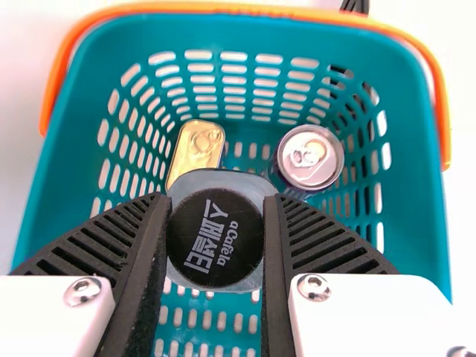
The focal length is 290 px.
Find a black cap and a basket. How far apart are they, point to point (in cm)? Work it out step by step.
Black cap: at (216, 226), depth ≈ 11.2 cm
Basket: at (245, 70), depth ≈ 29.5 cm
Gap in the image plane ≈ 12.7 cm
Depth gap = 29.5 − 11.2 = 18.3 cm
Distance = √(gap in the image plane² + depth gap²) = √(12.7² + 18.3²) = 22.3 cm
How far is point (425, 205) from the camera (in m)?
0.18
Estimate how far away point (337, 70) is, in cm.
27.8
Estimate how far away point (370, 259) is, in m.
0.08
